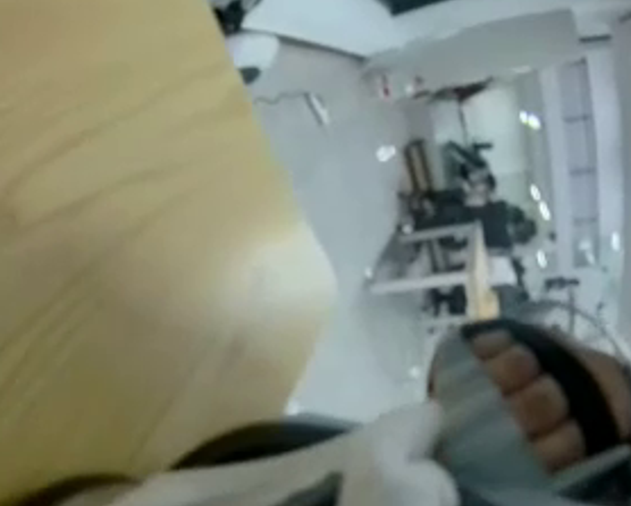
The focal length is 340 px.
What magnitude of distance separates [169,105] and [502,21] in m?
2.836

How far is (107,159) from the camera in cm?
21.3

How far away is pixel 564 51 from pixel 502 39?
46.0 centimetres

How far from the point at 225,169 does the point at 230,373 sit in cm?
17.1

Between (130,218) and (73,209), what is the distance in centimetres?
3.8

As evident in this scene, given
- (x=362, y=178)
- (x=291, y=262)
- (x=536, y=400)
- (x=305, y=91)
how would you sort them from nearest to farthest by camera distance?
(x=536, y=400)
(x=291, y=262)
(x=305, y=91)
(x=362, y=178)

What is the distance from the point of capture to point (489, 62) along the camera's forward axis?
2228 mm

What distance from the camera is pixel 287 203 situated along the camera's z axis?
36.5 centimetres

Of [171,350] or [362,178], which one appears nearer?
[171,350]

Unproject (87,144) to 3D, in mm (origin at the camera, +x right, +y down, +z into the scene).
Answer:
(-143, -70, 202)

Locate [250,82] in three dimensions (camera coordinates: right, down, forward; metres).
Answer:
(-0.221, -0.556, 1.104)

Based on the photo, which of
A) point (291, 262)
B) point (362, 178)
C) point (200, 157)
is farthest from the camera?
point (362, 178)

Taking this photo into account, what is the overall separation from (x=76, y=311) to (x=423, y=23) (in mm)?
2984

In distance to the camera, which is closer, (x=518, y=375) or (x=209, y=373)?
(x=518, y=375)

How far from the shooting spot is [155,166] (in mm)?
242

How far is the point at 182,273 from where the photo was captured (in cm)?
24.9

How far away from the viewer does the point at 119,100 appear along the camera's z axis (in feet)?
0.732

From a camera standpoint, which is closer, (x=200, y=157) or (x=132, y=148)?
(x=132, y=148)

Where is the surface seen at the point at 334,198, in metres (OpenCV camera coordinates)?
(0.102, -0.304, 1.913)

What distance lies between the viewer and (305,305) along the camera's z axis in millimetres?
364

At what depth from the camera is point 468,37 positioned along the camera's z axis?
2.231 m

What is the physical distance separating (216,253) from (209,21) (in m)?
0.220

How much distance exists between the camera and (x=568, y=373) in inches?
4.52
